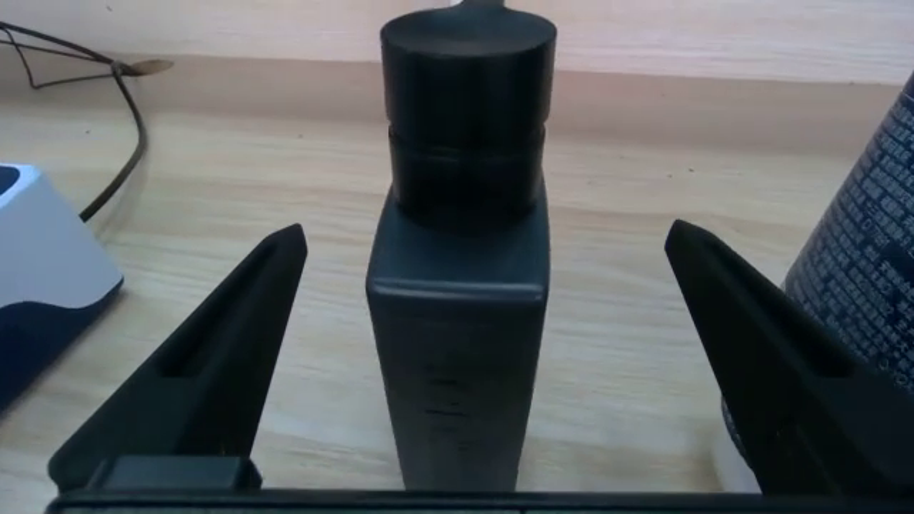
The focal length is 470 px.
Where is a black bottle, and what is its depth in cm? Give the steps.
Pixel: (459, 269)
Edge pixels: (374, 243), (548, 248)
Size in pixels = √((548 − 374)² + (248 − 243)²) = 174 px
Real size ≈ 3.3 cm
Depth = focal length × real size / size in pixels = 470 × 3.3 / 174 = 8.9 cm
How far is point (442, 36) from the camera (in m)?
0.069
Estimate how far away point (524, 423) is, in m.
0.108
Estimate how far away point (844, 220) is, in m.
0.106
